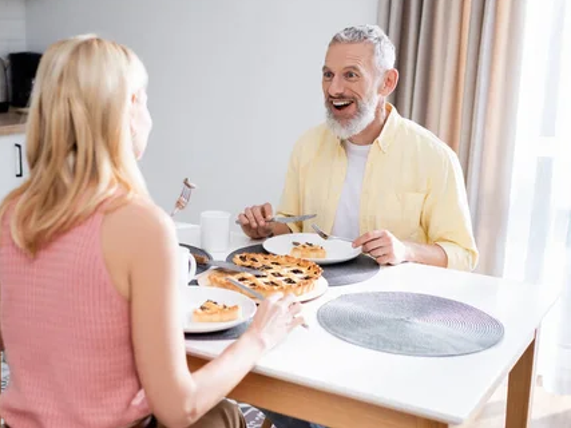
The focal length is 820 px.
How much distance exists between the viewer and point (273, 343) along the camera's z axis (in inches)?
57.7

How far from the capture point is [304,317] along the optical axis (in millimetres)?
1624

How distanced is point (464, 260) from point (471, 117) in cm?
97

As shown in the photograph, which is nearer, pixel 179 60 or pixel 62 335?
pixel 62 335

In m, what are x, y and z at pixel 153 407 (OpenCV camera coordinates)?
(-0.21, 0.31, 1.30)

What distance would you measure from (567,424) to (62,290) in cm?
224

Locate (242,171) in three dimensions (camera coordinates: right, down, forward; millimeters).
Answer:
(-197, -194, 3751)

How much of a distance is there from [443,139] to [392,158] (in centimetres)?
79

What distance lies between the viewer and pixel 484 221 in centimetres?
318

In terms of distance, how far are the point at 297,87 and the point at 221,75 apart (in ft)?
1.33

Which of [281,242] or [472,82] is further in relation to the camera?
[472,82]

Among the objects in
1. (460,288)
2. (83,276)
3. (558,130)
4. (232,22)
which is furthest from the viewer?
(232,22)

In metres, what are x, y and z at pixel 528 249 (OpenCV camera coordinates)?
(0.93, 0.14, 3.17)

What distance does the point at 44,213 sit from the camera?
1266mm

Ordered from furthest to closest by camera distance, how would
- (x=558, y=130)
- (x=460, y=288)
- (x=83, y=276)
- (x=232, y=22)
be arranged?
(x=232, y=22) > (x=558, y=130) > (x=460, y=288) > (x=83, y=276)

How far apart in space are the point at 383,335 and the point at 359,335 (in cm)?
5

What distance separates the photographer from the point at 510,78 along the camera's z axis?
303 centimetres

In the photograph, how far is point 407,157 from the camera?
2.40 metres

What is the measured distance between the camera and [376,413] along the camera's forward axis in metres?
1.38

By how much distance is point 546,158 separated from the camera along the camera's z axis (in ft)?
10.1

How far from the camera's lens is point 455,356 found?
149 centimetres

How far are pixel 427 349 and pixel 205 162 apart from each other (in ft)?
8.16

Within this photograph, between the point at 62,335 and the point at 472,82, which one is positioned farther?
the point at 472,82
